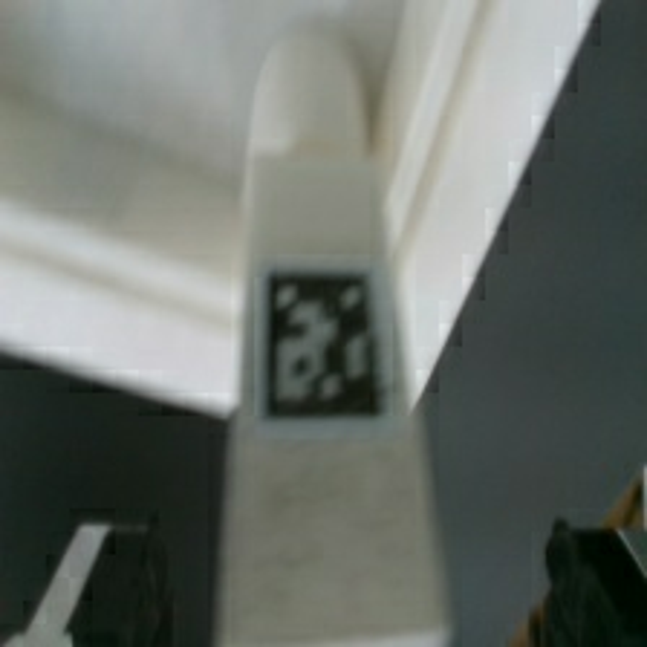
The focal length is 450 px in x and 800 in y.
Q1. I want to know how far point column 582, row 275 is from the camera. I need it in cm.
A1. 17.1 centimeters

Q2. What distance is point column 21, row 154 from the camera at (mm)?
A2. 121 millimeters

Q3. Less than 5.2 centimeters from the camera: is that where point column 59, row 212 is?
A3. No

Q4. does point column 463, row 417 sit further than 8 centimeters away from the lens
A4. Yes

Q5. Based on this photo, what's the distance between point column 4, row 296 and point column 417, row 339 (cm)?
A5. 11.8 centimeters

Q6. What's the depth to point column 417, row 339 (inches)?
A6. 5.4 inches

